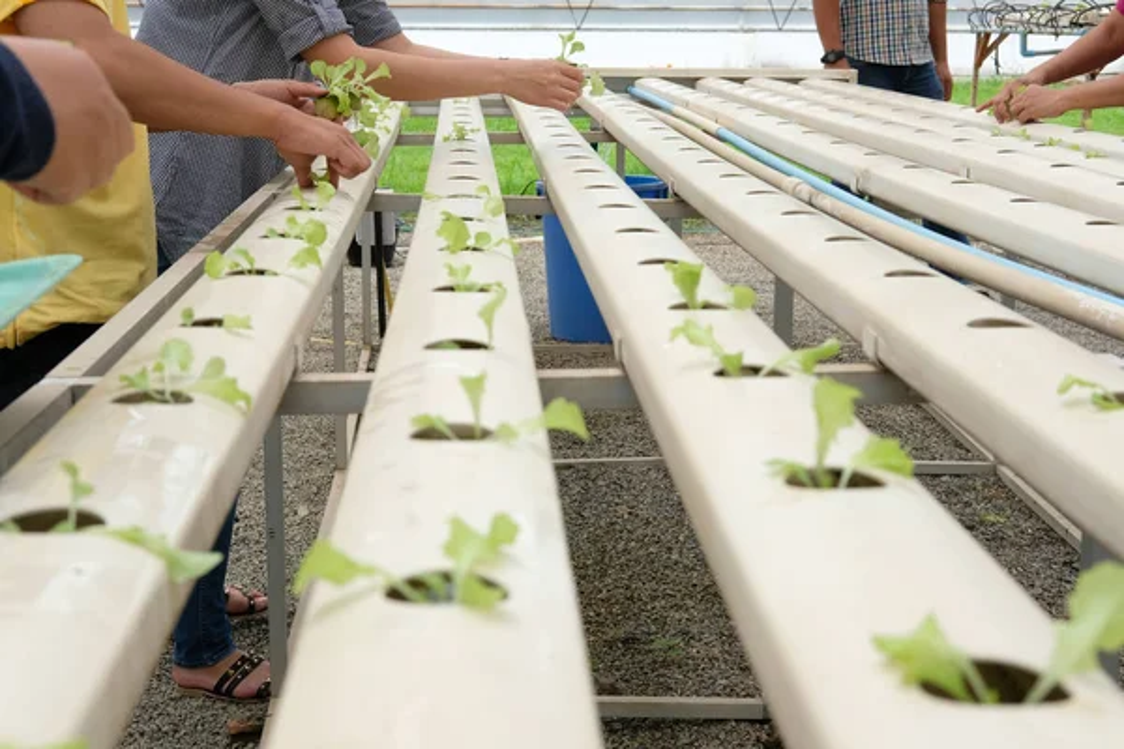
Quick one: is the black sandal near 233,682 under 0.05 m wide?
no
